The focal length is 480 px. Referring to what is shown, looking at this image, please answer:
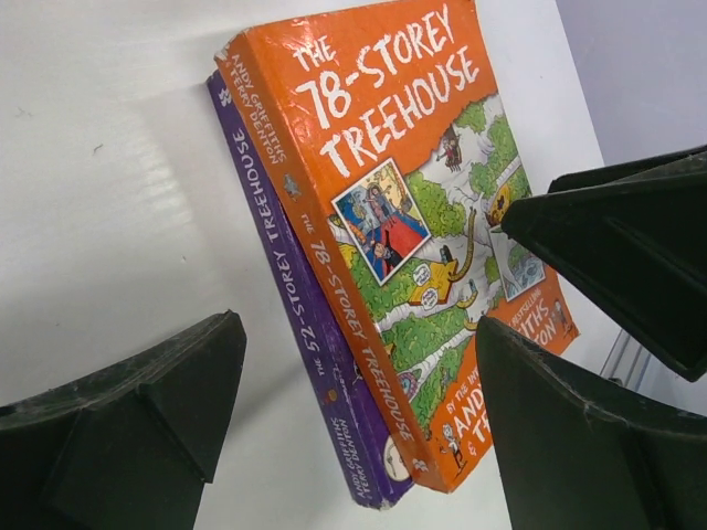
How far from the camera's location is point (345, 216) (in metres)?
0.177

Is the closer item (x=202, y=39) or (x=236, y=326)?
(x=236, y=326)

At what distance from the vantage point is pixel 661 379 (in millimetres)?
547

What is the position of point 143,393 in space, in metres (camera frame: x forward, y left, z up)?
(0.088, 0.038, -0.023)

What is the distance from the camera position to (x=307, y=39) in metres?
0.174

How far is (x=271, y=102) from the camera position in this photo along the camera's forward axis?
0.165m

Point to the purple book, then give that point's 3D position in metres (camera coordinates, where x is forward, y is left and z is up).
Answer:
(285, 287), at (0.200, 0.028, -0.009)

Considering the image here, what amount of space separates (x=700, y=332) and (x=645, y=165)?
101 mm

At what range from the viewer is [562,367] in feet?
0.311

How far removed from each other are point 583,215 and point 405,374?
88 millimetres

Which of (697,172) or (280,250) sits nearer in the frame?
(697,172)

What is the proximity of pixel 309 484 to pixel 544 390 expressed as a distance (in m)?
0.146

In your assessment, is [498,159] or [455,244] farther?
[498,159]

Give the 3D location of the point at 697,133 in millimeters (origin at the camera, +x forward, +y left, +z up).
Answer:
(475, -354, 136)

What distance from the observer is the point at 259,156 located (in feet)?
0.594

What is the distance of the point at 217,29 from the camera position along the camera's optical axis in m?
0.203

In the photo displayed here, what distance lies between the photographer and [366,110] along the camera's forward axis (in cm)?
18.8

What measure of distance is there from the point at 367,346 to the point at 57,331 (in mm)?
105

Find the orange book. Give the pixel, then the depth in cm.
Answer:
(396, 222), 19.3 cm
